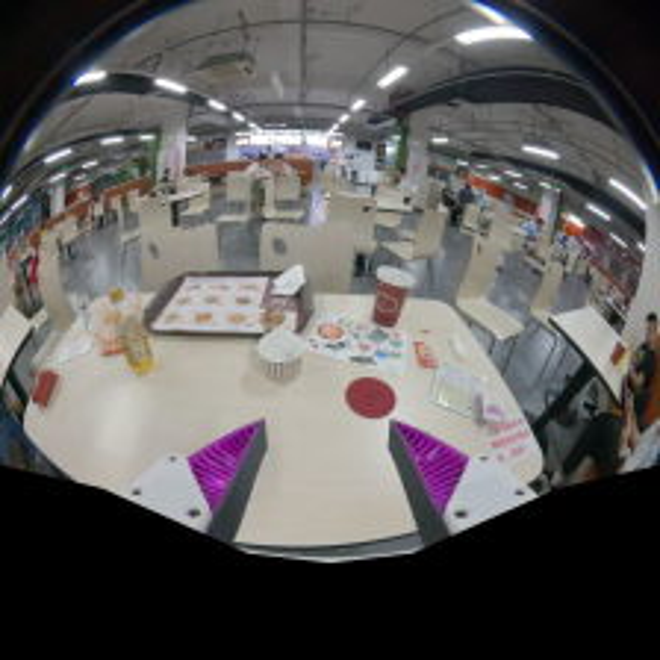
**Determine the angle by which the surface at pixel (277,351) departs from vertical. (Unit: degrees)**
around 90 degrees

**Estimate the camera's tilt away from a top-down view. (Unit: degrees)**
around 52 degrees

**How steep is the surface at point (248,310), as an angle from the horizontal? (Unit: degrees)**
around 1 degree

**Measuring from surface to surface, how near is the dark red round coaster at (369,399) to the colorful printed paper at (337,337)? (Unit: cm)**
around 3.1 centimetres

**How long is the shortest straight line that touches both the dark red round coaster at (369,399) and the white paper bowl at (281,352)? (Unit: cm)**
around 8.4 centimetres

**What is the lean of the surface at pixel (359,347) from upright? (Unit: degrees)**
around 88 degrees

